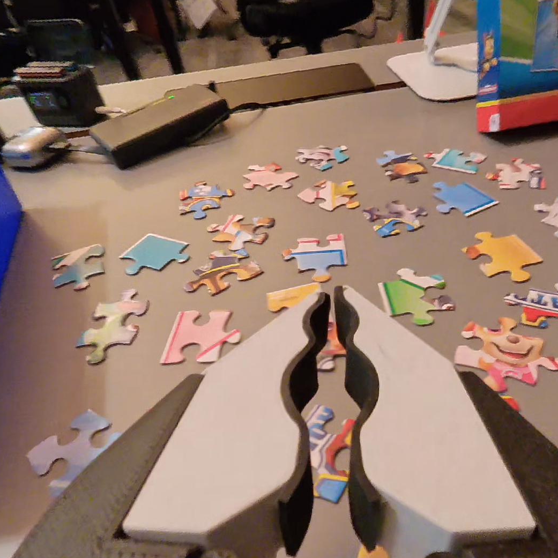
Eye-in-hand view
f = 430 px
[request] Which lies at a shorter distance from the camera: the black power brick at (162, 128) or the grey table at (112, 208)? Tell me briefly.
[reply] The grey table, it seems.
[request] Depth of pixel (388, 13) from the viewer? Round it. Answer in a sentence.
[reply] The camera is 284 centimeters from pixel (388, 13).
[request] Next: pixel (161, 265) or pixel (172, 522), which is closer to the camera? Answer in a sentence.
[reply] Pixel (172, 522) is the nearer one.
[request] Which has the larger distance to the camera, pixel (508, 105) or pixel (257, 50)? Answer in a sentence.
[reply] Pixel (257, 50) is further.
